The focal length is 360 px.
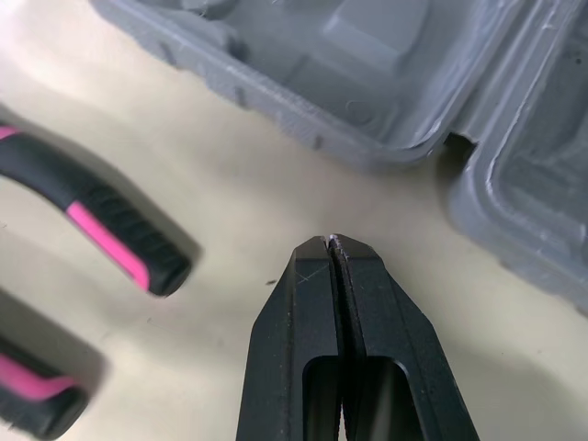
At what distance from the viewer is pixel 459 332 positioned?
9.4 centimetres

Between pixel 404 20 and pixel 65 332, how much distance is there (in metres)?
0.131

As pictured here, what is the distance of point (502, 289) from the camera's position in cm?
9.8

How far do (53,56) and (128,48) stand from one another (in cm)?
2.2

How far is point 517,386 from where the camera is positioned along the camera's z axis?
3.63 inches

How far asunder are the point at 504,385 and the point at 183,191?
0.101m

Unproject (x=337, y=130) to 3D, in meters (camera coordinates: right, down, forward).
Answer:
(0.012, -0.021, 0.089)

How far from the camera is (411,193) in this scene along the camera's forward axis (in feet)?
0.335

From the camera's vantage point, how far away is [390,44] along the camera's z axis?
0.110m

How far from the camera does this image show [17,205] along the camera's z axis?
0.312ft

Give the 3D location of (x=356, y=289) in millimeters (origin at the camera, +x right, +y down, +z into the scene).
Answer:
(13, 14, 70)

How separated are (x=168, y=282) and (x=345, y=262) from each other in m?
0.044

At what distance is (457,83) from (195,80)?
0.250ft

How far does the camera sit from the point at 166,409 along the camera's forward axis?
86 millimetres

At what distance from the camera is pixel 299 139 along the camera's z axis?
10.1 cm

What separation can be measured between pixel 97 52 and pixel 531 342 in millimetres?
150

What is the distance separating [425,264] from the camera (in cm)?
9.8

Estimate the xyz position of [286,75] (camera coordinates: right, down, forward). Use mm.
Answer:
(-1, -41, 106)
